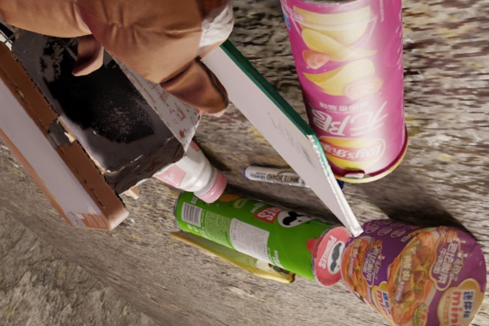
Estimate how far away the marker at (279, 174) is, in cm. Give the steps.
Edge pixels: (243, 172), (304, 181)
True size across the line of sight ≈ 6.5 cm
Size in the image = √((304 − 243)² + (181 − 172)²) = 62 px
Focal length ≈ 780 px
Distance = focal length × true size / size in the image = 780 × 6.5 / 62 = 81.8 cm
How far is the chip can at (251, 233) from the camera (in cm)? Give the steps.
Edge pixels: (174, 207), (341, 257)
True size across the line of sight ≈ 21.3 cm
Size in the image = √((341 − 174)² + (257 − 207)²) = 174 px
Distance = focal length × true size / size in the image = 780 × 21.3 / 174 = 95.5 cm
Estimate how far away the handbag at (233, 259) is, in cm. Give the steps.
Edge pixels: (170, 232), (293, 282)
True size across the line of sight ≈ 19.0 cm
Size in the image = √((293 − 170)² + (282 − 232)²) = 133 px
Distance = focal length × true size / size in the image = 780 × 19.0 / 133 = 111.4 cm
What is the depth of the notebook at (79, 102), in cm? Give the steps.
Edge pixels: (15, 36), (137, 198)
True size across the line of sight ≈ 24.1 cm
Size in the image = √((137 − 15)² + (198 − 36)²) = 203 px
Distance = focal length × true size / size in the image = 780 × 24.1 / 203 = 92.6 cm
